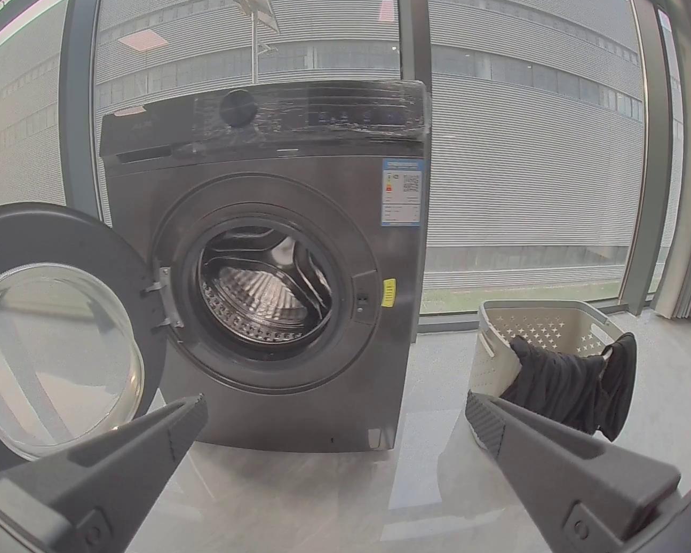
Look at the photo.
(1) Work out how far the point at x=265, y=476 is from the camera's viewpoint. Measure in centimeters. Digits only.
Solution: 58.8
(2) What distance is there between the point at x=435, y=434 and the point at x=307, y=158, in centimeters? Digits only.
Solution: 77.1
(3) Is the point at x=540, y=182 nearer to the camera than the point at x=435, y=434, or the other way round?
Solution: point at x=435, y=434
(4) does the point at x=381, y=255 exceed 60 centimetres in distance from the camera
Solution: No
(5) Is the point at x=307, y=158 out past 31 centimetres from the camera?
Solution: Yes
(6) What depth does the camera see the point at x=250, y=143 at, in centimeters? Digits only.
Solution: 38.3
(7) Check: the point at x=140, y=34 nearer than 33 centimetres to camera?
Solution: No
(8) Estimate the true distance between the point at x=540, y=182 and the point at x=265, y=476. Measure in centimeters. Digits only.
Solution: 148.7
